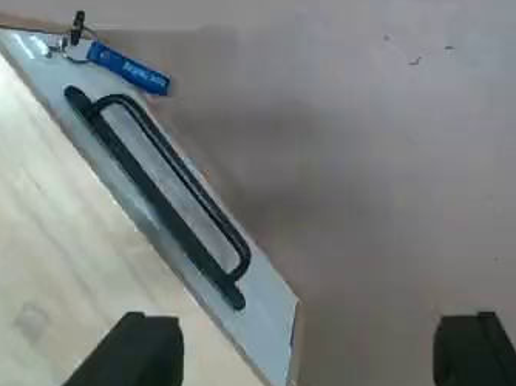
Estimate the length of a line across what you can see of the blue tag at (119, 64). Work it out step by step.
Physical span ≈ 7.5 cm
Opposite edges: (89, 49), (167, 89)
Apparent span = √((167 − 89)² + (89 − 49)²) = 88 px
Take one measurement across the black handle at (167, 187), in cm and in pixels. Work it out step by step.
Physical span ≈ 3.9 cm
Opposite edges: (148, 202), (191, 169)
Apparent span = √((191 − 148)² + (202 − 169)²) = 54 px
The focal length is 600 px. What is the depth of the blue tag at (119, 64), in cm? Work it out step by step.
Depth = focal length × physical span ÷ apparent span = 600 × 7.5 ÷ 88 = 51.1 cm
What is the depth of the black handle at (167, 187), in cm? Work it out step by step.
Depth = focal length × physical span ÷ apparent span = 600 × 3.9 ÷ 54 = 43.3 cm
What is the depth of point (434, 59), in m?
0.59
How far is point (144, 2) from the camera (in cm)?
58.2
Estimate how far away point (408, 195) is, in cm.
60.8
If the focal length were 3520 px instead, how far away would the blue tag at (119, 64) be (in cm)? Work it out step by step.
Depth = focal length × physical span ÷ apparent span = 3520 × 7.5 ÷ 88 = 300.0 cm
